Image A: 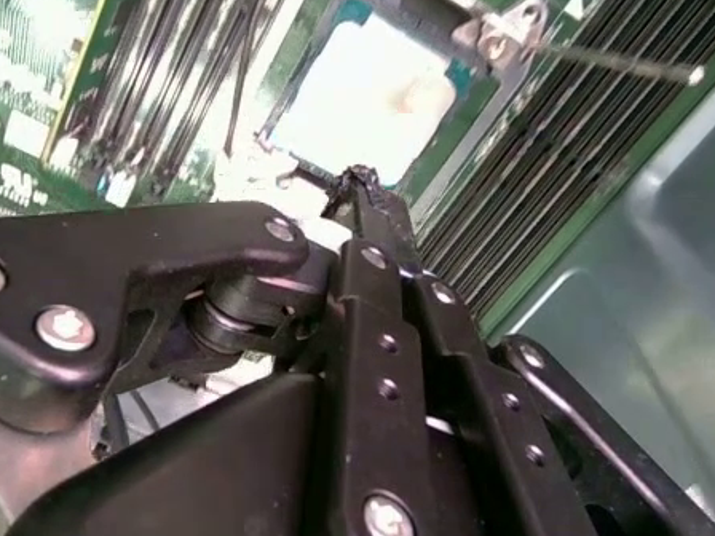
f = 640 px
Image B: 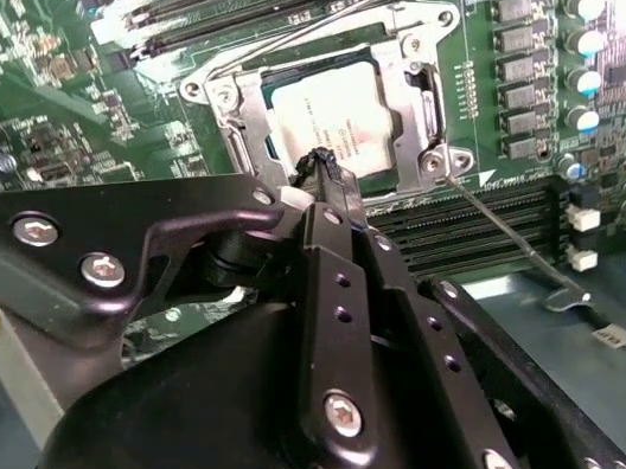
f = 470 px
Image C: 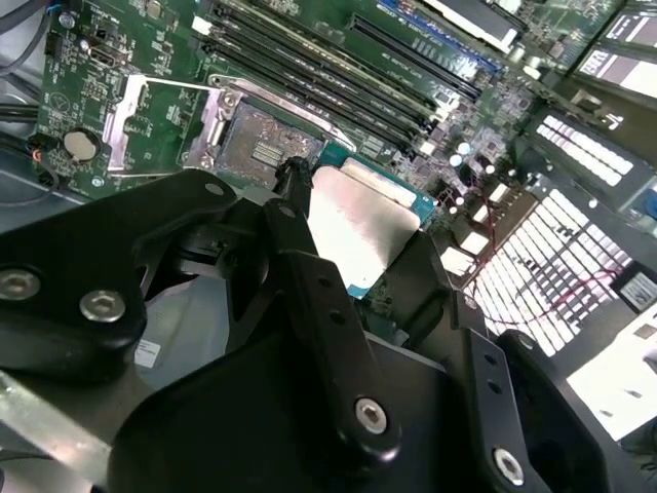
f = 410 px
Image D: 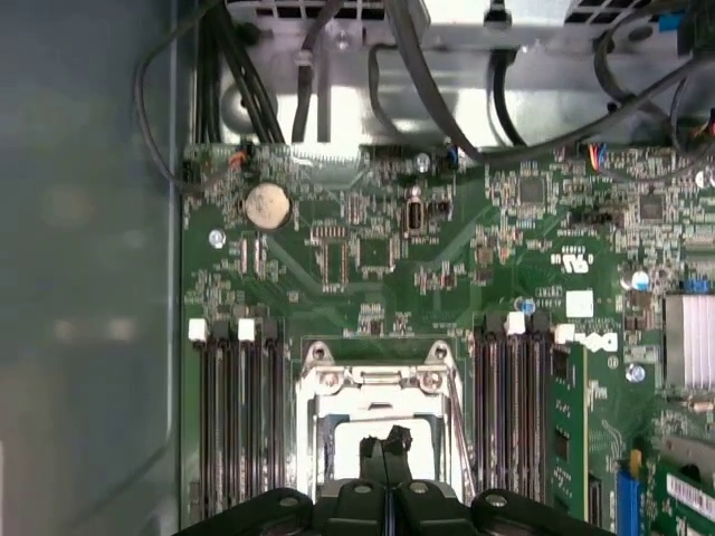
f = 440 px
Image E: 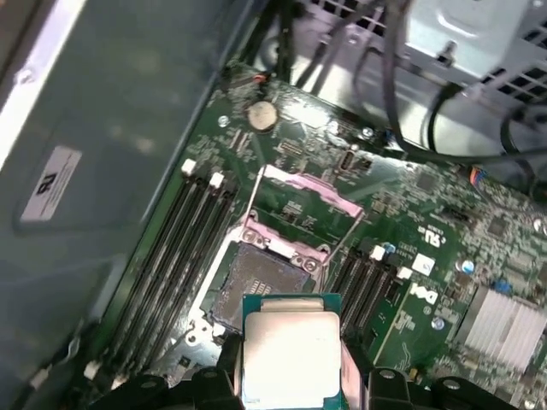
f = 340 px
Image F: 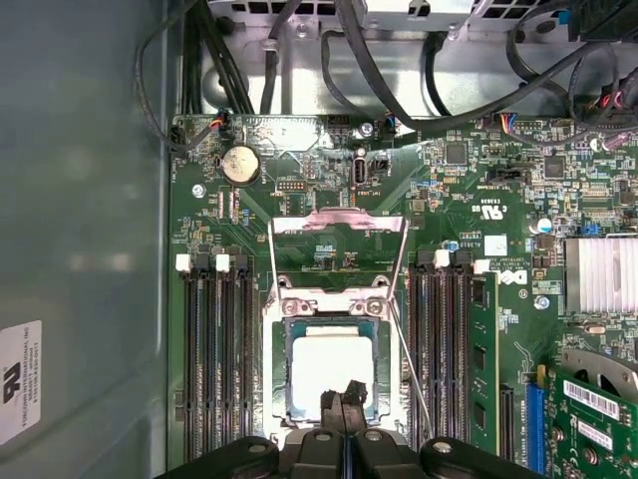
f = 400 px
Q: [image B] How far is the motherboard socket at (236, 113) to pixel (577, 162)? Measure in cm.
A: 13.4cm
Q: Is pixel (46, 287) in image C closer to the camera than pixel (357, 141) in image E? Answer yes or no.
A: yes
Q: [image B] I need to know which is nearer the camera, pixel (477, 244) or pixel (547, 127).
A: pixel (547, 127)
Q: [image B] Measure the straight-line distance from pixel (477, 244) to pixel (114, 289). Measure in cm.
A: 17.4cm
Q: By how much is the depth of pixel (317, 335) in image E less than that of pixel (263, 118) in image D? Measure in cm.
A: 6.6cm
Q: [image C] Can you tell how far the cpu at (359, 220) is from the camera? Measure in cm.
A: 15.3cm
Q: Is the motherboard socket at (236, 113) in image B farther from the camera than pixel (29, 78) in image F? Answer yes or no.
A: yes
